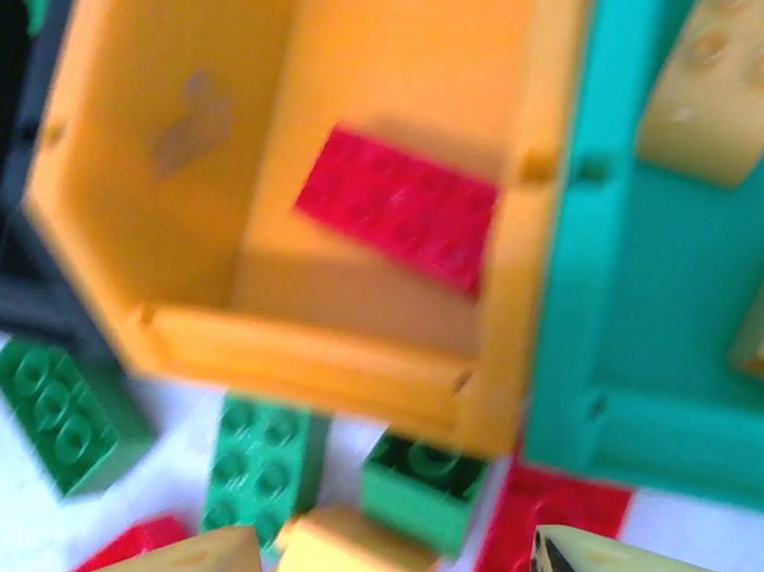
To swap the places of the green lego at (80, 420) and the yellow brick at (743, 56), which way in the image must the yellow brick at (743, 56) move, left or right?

left

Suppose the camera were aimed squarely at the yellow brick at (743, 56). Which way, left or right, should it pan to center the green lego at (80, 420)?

left

